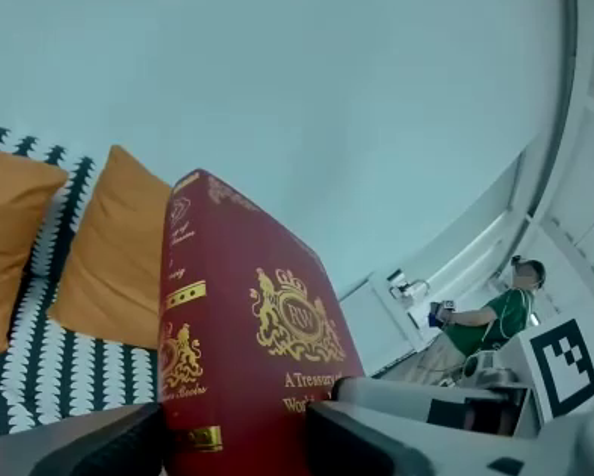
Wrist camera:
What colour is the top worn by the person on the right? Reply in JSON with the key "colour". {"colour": "green"}
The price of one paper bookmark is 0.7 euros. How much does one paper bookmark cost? One paper bookmark costs 0.7 euros.
The spot at pixel x=327, y=361 vs the book seen at x=260, y=342: is the first one farther from the camera? Return a boolean. true
Which is at less depth: the spot at pixel x=405, y=177 or the spot at pixel x=210, y=451? the spot at pixel x=210, y=451
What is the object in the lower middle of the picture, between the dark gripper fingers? It is a hardcover book with gold decoration.
depth from camera for the spot at pixel x=195, y=422 5.3 centimeters
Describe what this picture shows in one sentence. A gripper is at a dark red book with gold decoration, with orange cushions on a black-and-white patterned cloth to the left and a person in a green top in the background on the right.
Relative to the camera, is the spot at pixel x=180, y=310 nearer than the spot at pixel x=109, y=219? Return a boolean. true
